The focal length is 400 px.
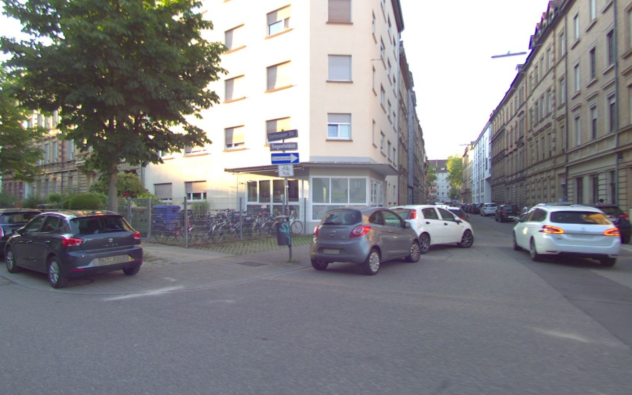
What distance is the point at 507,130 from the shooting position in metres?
52.8

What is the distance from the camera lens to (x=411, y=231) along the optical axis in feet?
34.5

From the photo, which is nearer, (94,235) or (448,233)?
(94,235)

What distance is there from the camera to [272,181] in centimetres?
2037

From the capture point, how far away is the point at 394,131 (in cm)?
3167

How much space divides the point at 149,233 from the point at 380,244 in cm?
978

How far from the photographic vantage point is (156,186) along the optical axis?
89.2ft

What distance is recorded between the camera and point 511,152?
51.2 metres

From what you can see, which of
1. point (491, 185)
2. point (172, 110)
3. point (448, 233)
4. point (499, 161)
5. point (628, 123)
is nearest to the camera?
point (172, 110)

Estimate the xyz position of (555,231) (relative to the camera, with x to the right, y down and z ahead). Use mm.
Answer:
(5652, 786, 9739)

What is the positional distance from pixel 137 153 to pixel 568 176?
1160 inches

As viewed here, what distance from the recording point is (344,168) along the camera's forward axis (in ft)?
62.9

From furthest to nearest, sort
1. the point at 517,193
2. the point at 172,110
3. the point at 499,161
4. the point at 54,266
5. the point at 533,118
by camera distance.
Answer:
the point at 499,161, the point at 517,193, the point at 533,118, the point at 172,110, the point at 54,266

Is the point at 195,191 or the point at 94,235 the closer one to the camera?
the point at 94,235

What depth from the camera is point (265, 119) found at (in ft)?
67.9

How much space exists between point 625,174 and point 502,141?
3874cm

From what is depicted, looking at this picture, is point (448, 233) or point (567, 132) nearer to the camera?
point (448, 233)

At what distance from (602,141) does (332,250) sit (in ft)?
71.9

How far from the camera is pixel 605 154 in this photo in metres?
22.4

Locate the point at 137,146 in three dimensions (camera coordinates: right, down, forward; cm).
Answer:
(-428, -118, 924)

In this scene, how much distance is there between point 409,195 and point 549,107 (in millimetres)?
18583

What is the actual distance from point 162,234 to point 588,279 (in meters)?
12.7

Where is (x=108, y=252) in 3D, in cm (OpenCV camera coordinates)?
(-416, 108, 771)
